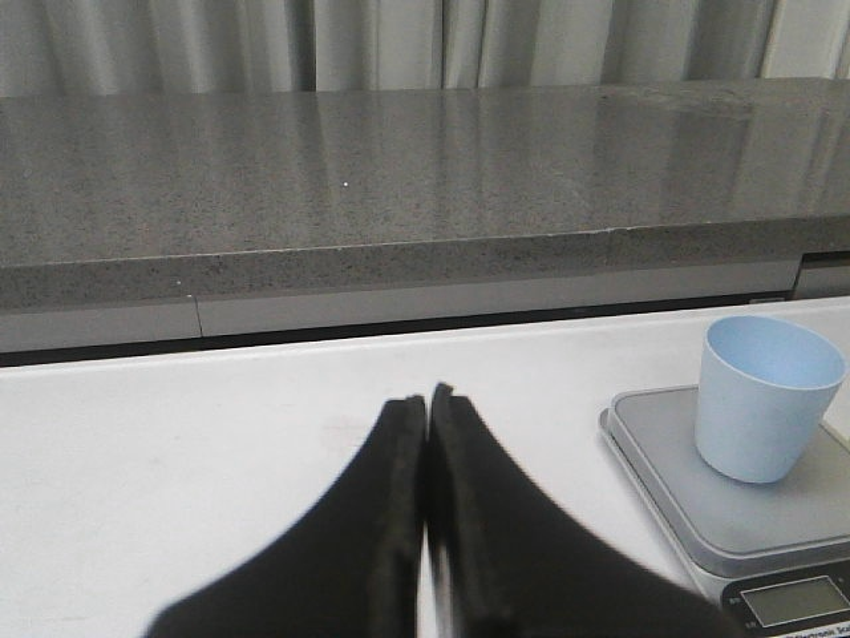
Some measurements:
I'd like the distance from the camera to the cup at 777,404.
About 35.3 cm from the camera.
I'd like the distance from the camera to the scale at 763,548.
About 35.8 cm from the camera.
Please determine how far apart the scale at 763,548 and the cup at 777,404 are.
The distance is about 7.9 cm.
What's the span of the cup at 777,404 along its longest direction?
It measures roughly 10.0 cm.
